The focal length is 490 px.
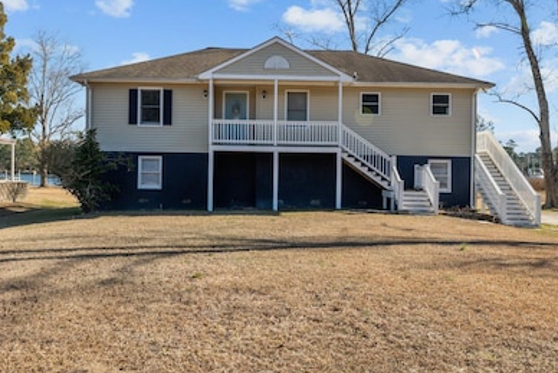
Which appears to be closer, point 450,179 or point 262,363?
point 262,363

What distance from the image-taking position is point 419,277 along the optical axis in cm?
684

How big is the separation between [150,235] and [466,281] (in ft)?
21.5

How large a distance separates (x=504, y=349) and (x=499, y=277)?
2877 mm

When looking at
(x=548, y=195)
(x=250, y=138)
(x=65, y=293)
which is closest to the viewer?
(x=65, y=293)

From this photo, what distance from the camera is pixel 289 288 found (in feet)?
20.1

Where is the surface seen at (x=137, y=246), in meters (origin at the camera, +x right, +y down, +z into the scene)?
(-2.61, 1.10, 9.06)

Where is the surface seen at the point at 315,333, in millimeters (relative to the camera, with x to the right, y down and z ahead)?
(346, 1377, 4674)

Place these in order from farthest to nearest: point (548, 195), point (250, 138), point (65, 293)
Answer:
point (548, 195) → point (250, 138) → point (65, 293)

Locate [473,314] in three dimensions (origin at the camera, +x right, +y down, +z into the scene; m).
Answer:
(2.07, 1.36, 5.27)

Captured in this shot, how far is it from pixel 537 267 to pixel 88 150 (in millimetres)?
13684

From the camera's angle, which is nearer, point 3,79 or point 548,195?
point 3,79

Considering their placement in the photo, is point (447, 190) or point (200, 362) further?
point (447, 190)

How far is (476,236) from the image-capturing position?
1113cm

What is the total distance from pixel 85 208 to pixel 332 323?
534 inches

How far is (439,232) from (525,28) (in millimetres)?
18173

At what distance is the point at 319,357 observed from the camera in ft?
13.5

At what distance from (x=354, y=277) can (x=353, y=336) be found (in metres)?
2.18

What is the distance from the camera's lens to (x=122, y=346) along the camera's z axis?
171 inches

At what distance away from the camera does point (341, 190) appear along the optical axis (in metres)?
17.6

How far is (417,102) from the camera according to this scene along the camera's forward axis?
1835cm

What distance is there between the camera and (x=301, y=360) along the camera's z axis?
4071 mm

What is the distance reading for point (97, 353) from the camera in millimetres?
4189
